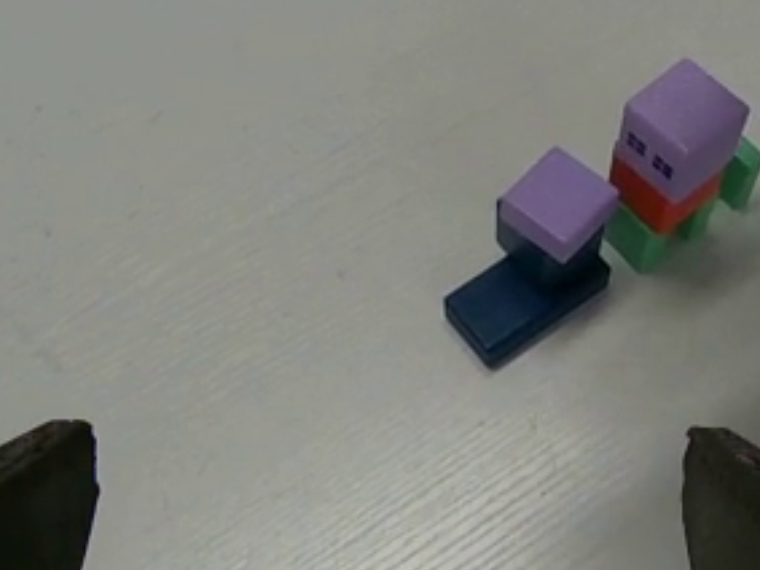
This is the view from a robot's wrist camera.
Of the two ends of the x-interval covering the blue block seen at (503, 313) and the purple block seen at (683, 130), which, right or left, is set by the purple block seen at (683, 130)? right
Turn this picture upside down. Is the purple block seen at (683, 130) then on the right or left of the blue block seen at (503, 313)? left
